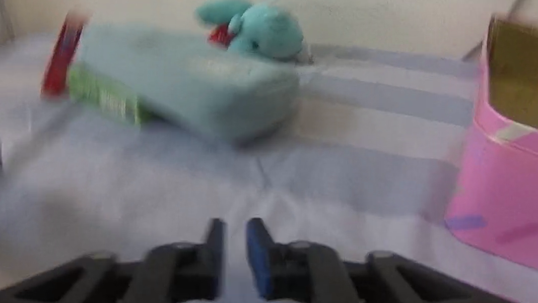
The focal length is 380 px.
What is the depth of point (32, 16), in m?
0.657
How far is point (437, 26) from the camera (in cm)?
40.2
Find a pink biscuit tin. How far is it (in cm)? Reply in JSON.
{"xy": [537, 199], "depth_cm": 13.1}
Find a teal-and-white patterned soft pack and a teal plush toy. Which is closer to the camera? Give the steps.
Teal-and-white patterned soft pack: at (221, 95), depth ≈ 24.7 cm
Teal plush toy: at (260, 29), depth ≈ 37.1 cm
Comparison: 24.7 < 37.1
Closer to the camera: teal-and-white patterned soft pack
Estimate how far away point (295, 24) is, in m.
0.381
